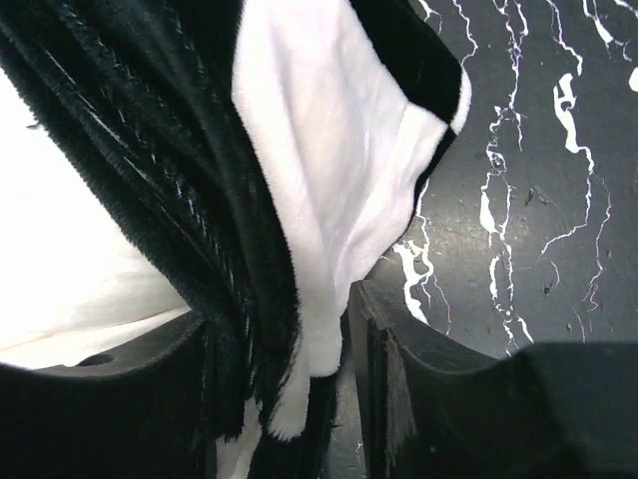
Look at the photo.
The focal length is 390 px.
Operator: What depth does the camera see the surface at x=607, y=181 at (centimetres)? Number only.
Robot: 24.6
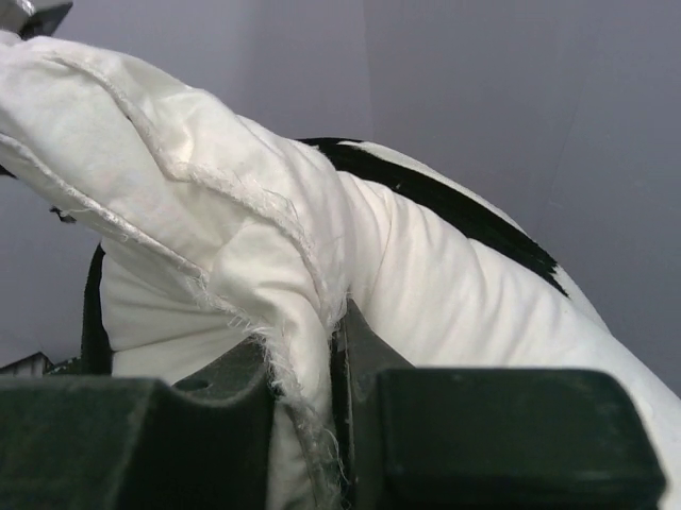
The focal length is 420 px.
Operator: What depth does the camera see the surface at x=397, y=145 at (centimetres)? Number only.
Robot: 80.8
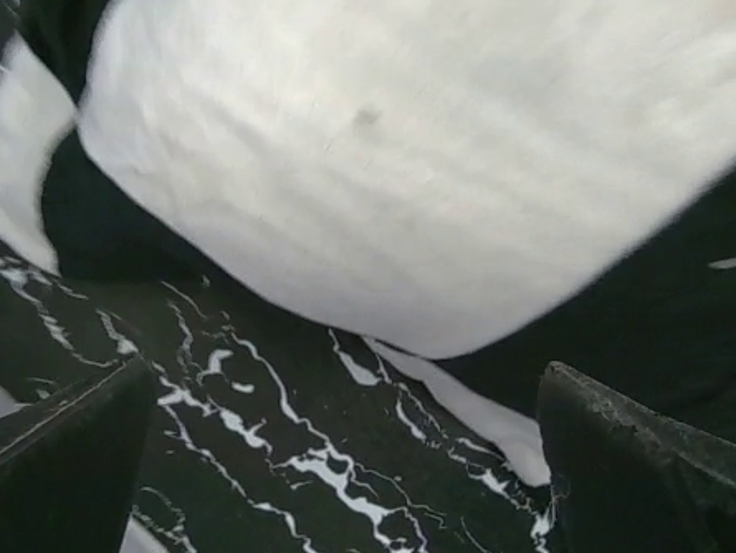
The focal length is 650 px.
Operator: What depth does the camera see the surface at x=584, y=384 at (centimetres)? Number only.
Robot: 12.7
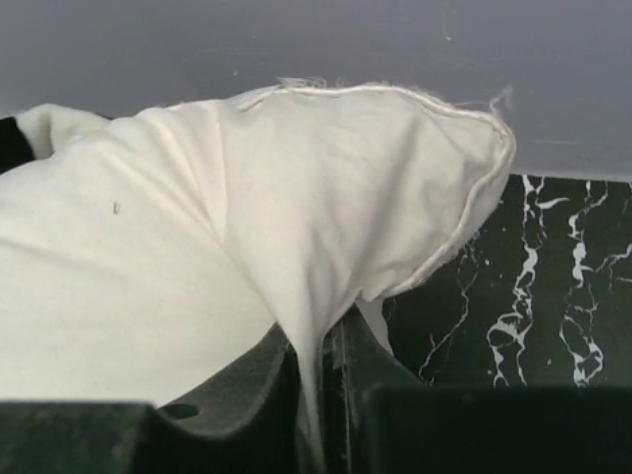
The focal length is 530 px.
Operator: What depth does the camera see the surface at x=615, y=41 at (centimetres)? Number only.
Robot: 29.9
